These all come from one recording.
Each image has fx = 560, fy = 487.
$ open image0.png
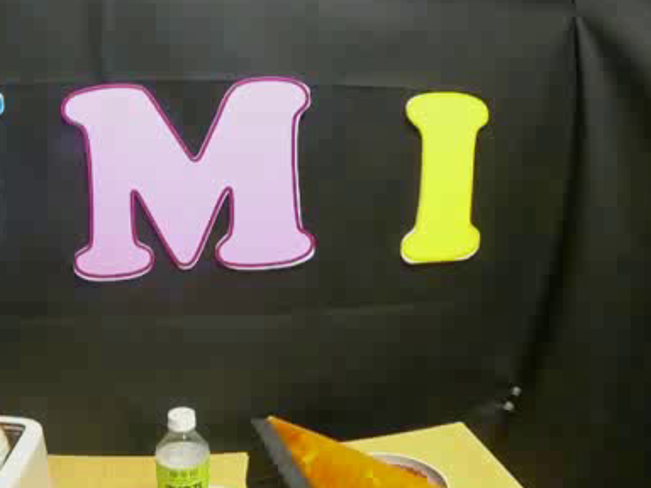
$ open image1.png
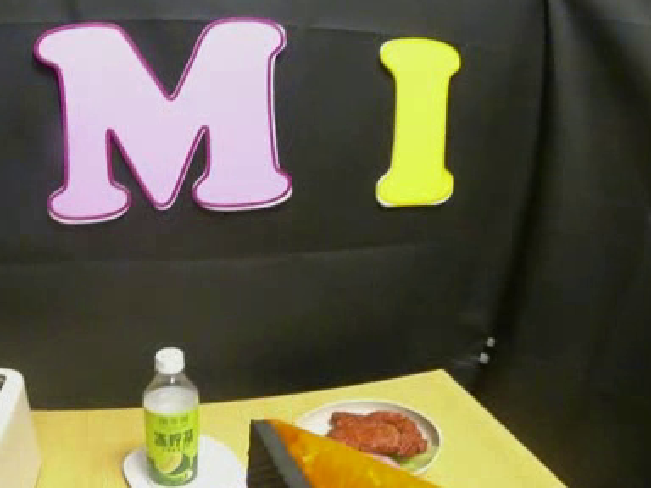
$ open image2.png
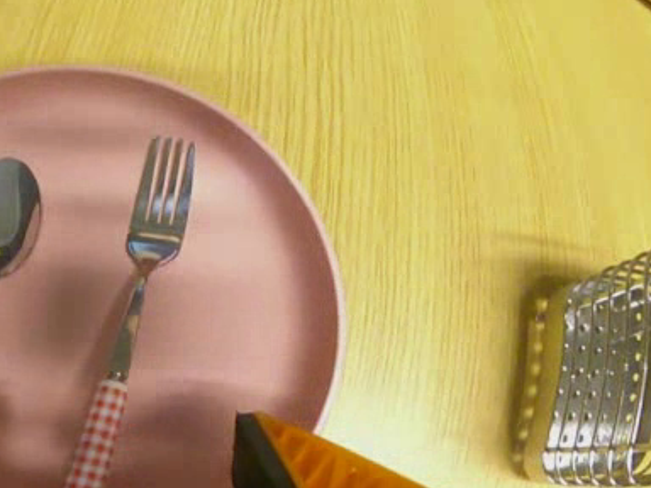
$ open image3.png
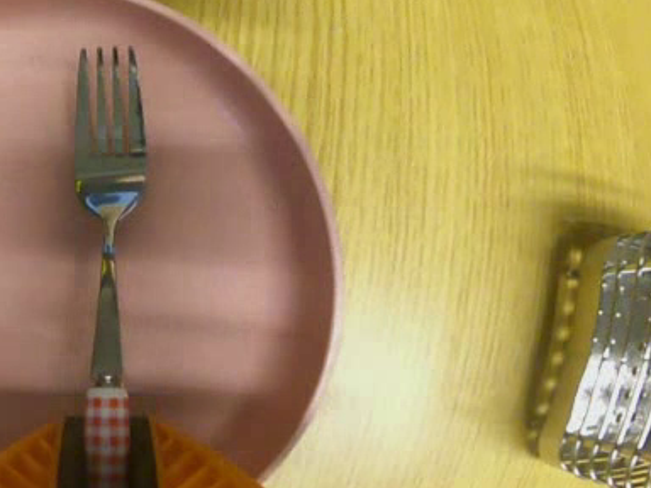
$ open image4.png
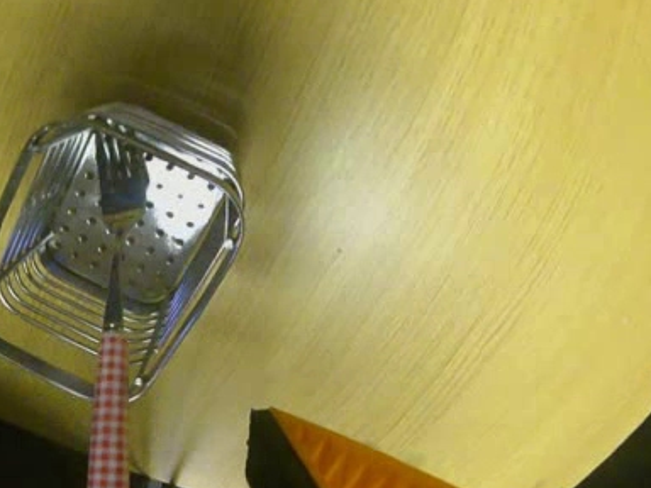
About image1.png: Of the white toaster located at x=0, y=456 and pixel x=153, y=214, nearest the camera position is the white toaster located at x=0, y=456.
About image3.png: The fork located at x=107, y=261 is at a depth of 149 mm.
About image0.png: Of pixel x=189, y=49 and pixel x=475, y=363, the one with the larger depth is pixel x=475, y=363.
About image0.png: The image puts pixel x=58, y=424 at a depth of 761 mm.
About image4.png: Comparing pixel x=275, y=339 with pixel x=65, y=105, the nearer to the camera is pixel x=65, y=105.
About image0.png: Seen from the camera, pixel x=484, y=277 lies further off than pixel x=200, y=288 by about 158 mm.
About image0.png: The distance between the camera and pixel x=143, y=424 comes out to 804 mm.
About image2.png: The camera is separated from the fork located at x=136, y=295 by 189 mm.
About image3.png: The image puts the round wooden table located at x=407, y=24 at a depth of 204 mm.
